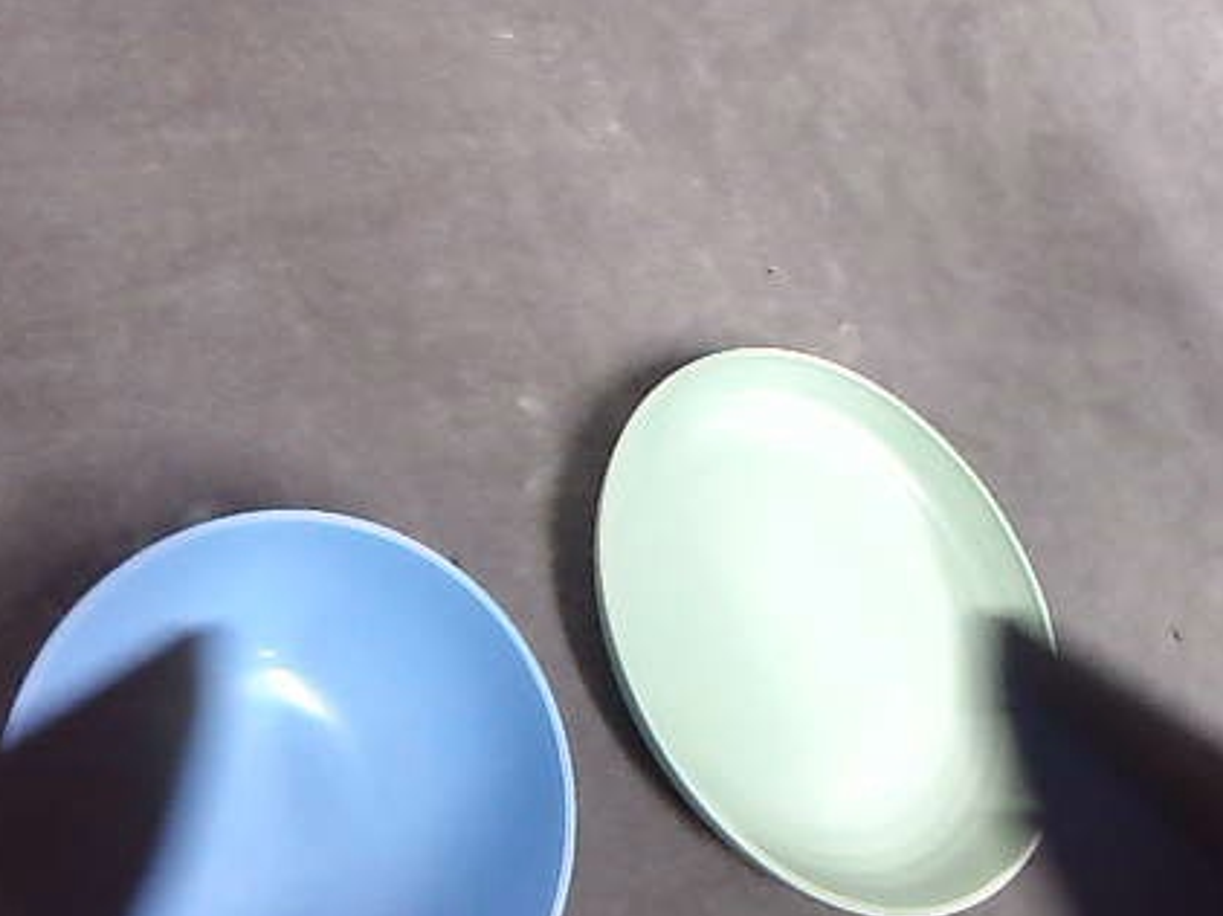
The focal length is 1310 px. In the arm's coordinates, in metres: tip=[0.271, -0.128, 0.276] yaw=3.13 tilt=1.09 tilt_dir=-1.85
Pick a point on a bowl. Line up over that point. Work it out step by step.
Bowl: at (302, 775)
Spot straight below the gripper: below the image
Error right in the image ≈ 0.033 m
Error up in the image ≈ 0.073 m
Image right, in the arm's axes = (cos(yaw), sin(yaw)) = (cos(3.13), sin(3.13)) = (-1.000, 0.012)
Image up, in the arm's axes = (-sin(yaw), cos(yaw)) = (-0.012, -1.000)
Move = error right × image right + error up × image up = 0.033 × (-1.000, 0.012) + 0.073 × (-0.012, -1.000) = (-0.034, -0.073) m
Target = tip + move = (0.271, -0.128) + (-0.034, -0.073) = (0.237, -0.201) m
Distance to move = √((-0.034)² + (-0.073)²) = 0.081 m
Lined up before the move (within 0.02 m)? 0.081 ≥ 0.02, so no
